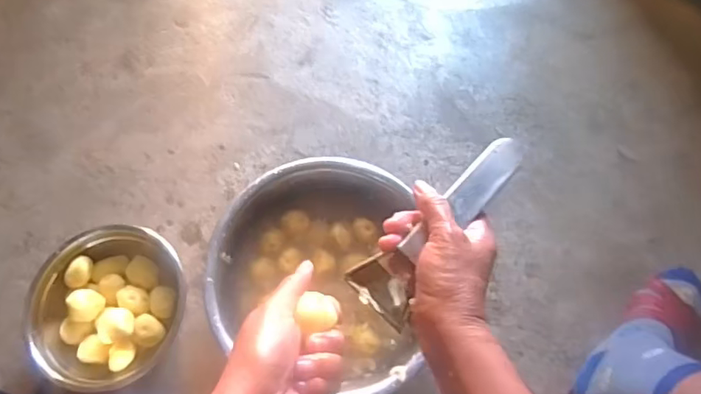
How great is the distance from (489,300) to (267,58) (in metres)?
0.491

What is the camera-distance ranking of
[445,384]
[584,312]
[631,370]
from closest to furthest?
[445,384] → [631,370] → [584,312]

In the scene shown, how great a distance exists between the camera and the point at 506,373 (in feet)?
1.262

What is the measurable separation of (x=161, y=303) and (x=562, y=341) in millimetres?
509

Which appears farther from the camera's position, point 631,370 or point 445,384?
point 631,370

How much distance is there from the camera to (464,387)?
15.22 inches

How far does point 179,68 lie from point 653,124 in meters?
0.731

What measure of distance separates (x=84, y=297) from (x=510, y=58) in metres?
0.711

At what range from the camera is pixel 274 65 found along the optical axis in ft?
2.801

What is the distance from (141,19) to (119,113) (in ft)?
0.589

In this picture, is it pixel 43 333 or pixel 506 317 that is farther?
pixel 506 317

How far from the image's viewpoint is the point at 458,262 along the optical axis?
0.416 meters

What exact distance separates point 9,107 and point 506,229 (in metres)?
0.781

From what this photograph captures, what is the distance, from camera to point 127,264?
2.354ft

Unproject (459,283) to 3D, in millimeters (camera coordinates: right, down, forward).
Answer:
(78, 61, 410)

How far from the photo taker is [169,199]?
2.525 ft

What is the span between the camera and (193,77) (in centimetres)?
84.5

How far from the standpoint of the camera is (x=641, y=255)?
29.96 inches

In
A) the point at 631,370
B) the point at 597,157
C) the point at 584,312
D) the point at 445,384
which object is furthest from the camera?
the point at 597,157

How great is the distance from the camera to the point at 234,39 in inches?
34.55

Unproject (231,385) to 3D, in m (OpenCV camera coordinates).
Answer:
(-0.076, 0.118, 0.352)

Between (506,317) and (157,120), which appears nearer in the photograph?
(506,317)

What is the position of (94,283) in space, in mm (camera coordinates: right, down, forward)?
(-331, 111, 695)
